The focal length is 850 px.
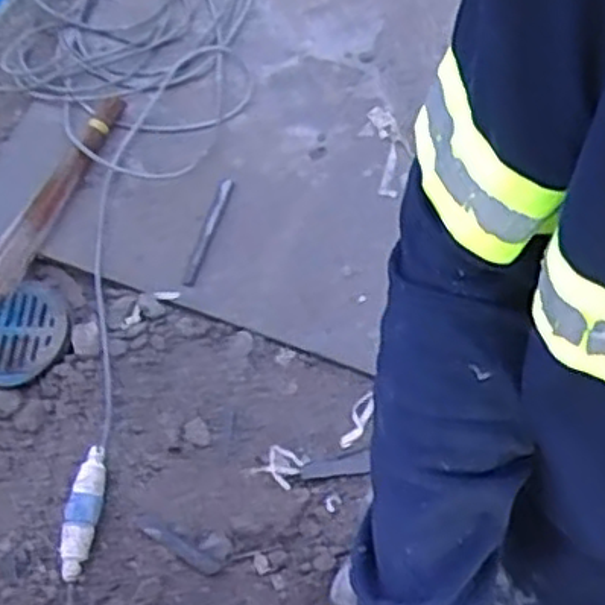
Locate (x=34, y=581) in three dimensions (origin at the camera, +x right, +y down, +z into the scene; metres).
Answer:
(-0.400, 0.414, 1.290)

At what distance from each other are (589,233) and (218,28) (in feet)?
4.805

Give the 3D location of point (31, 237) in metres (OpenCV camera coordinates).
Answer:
(-0.472, -0.113, 1.472)

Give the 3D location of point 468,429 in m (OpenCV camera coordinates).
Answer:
(0.075, 0.057, 0.387)

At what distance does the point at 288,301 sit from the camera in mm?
1449

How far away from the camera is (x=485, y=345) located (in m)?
0.388

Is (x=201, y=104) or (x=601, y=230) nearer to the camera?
(x=601, y=230)

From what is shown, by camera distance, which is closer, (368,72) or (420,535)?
(420,535)

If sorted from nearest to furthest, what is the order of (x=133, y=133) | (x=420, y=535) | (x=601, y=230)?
(x=601, y=230) → (x=420, y=535) → (x=133, y=133)

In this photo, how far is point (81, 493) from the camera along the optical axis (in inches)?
51.50

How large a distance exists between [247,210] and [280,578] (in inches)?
24.25

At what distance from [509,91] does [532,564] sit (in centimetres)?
24.2

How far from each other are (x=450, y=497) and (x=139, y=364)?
1082mm

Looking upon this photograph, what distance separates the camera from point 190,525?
4.368 ft

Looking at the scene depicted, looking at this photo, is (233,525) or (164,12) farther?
(164,12)

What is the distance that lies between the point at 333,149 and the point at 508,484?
48.14 inches

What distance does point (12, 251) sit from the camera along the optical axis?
1.473 metres

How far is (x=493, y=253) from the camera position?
365 millimetres

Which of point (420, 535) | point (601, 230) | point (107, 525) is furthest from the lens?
point (107, 525)

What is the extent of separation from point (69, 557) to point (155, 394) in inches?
10.95

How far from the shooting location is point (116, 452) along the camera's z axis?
54.20 inches

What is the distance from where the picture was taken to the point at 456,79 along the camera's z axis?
354mm

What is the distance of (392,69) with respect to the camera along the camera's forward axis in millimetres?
1625
